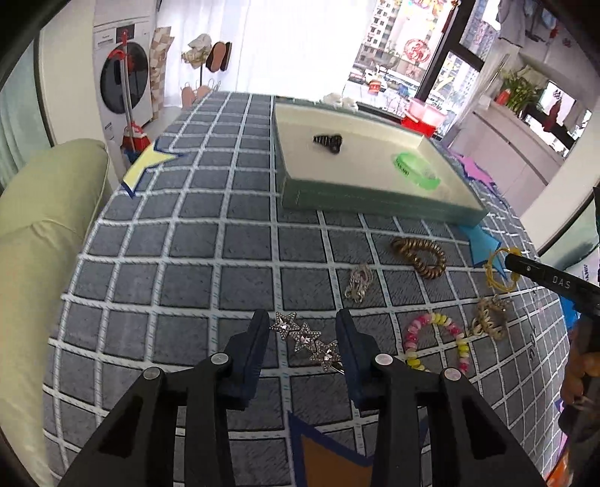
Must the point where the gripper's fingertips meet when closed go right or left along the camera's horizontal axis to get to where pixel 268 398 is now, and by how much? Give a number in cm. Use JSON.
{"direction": "left", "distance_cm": 2.0}

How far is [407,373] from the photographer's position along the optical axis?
0.216ft

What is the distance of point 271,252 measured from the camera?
17.6 centimetres

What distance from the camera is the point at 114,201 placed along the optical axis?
171 millimetres

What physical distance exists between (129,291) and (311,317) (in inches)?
5.23

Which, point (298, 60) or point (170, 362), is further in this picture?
point (298, 60)

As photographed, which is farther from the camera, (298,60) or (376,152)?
(298,60)

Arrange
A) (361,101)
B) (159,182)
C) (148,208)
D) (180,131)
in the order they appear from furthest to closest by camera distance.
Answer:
(361,101) → (180,131) → (159,182) → (148,208)

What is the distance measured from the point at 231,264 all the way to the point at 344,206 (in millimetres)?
115

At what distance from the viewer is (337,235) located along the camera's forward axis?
0.200 meters

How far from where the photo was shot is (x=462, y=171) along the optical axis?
0.400m

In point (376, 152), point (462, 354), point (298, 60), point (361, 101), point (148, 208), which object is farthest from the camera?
point (361, 101)

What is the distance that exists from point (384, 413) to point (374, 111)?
2221 millimetres

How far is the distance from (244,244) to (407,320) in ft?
0.463

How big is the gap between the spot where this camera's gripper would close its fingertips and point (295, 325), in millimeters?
16

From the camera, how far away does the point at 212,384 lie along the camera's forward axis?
6.1 cm

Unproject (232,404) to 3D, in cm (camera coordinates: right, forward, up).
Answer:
(-2.3, 6.1, -4.8)

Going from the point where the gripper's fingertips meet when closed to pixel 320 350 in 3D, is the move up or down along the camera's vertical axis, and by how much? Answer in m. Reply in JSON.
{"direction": "down", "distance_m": 0.025}

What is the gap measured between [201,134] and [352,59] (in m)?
1.732

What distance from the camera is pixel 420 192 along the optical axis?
0.902ft

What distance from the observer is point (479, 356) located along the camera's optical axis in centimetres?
15.7

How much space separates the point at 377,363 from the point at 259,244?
130mm

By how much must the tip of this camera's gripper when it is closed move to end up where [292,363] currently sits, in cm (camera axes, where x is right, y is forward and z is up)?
(-0.6, 0.1, -3.2)

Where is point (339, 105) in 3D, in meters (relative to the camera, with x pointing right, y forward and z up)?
(0.276, 1.445, 1.122)

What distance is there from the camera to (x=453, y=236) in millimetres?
245

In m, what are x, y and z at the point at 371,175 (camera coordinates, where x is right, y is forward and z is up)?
(0.086, 0.267, 0.100)
